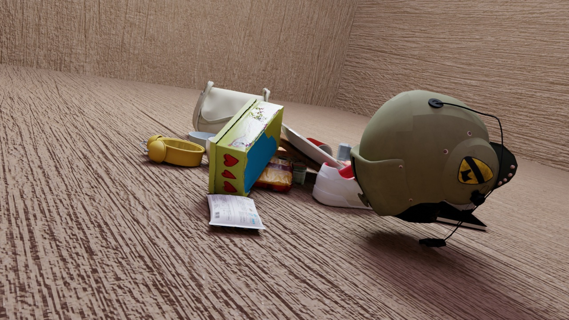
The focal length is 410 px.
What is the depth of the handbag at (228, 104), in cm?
126.0
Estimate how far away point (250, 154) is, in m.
0.797
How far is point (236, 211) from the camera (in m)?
0.674
